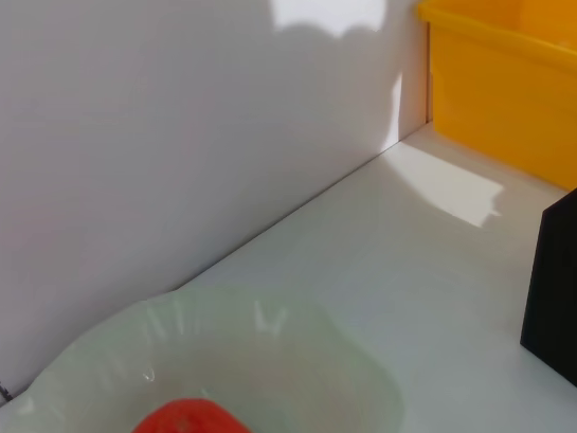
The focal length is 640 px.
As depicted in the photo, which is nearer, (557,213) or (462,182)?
(557,213)

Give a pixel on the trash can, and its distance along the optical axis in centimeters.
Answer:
(537, 68), 43.7 centimeters

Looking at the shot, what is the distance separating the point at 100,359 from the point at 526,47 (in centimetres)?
33.8

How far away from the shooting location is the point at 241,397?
15.45 inches

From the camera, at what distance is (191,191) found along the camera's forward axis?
0.435m

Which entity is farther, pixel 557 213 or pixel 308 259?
pixel 308 259

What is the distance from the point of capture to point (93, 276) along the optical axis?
41.5 cm

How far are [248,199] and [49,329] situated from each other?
0.535 feet

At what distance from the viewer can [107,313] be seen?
0.437 meters

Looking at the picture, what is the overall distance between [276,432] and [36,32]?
252mm

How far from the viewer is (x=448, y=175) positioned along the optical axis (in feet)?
1.717

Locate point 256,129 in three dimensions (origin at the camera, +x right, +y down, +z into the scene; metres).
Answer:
(-0.022, -0.061, 0.448)

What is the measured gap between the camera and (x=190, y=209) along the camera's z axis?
442 millimetres

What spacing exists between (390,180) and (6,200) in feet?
0.973

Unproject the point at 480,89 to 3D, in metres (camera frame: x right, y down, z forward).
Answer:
(0.144, -0.096, 0.492)

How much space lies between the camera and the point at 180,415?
1.041 feet

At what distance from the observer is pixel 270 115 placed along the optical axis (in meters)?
0.451

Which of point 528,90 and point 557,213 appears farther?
point 528,90

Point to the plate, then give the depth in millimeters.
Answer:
(304, 344), 396 millimeters
